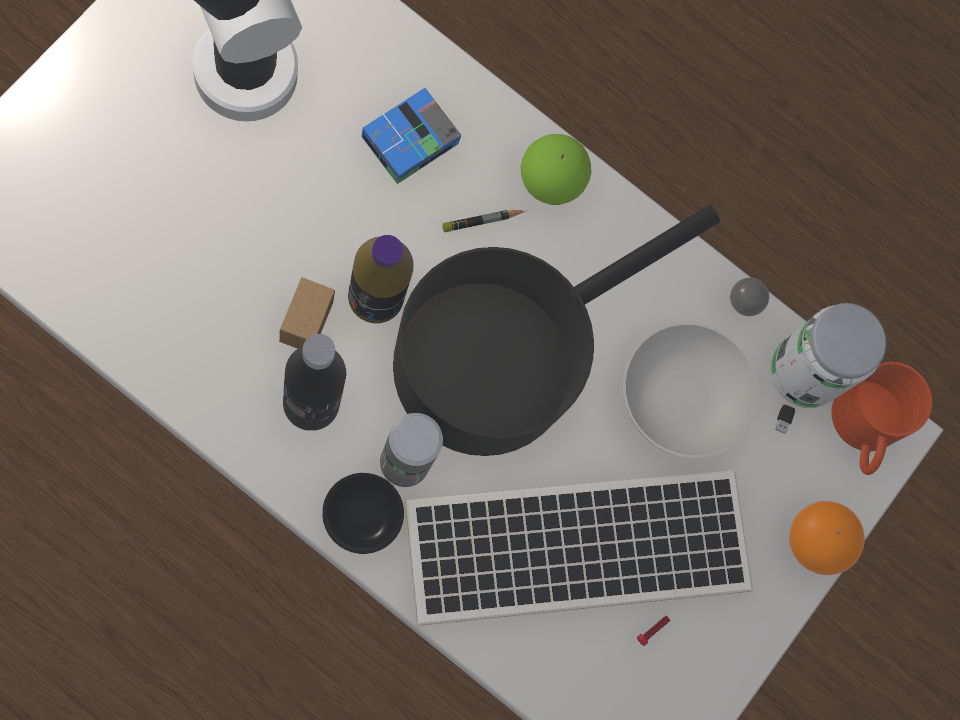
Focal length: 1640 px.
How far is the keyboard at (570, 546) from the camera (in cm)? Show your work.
Real size ≈ 35.8 cm
Edge pixels: (411, 563), (743, 529)
Apparent size = √((743 − 411)² + (563 − 529)²) = 334 px
Depth = focal length × real size / apparent size = 1640 × 35.8 / 334 = 175.8 cm
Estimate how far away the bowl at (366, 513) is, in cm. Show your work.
Real size ≈ 8.4 cm
Edge pixels: (322, 513), (403, 513)
Apparent size = 403 − 322 = 81 px
Depth = focal length × real size / apparent size = 1640 × 8.4 / 81 = 170.1 cm
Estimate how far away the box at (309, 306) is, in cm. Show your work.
Real size ≈ 7.2 cm
Edge pixels: (294, 347), (319, 284)
Apparent size = √((319 − 294)² + (347 − 284)²) = 68 px
Depth = focal length × real size / apparent size = 1640 × 7.2 / 68 = 173.6 cm
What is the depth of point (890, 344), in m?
2.813
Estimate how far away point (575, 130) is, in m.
2.832
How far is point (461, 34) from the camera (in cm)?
284.7
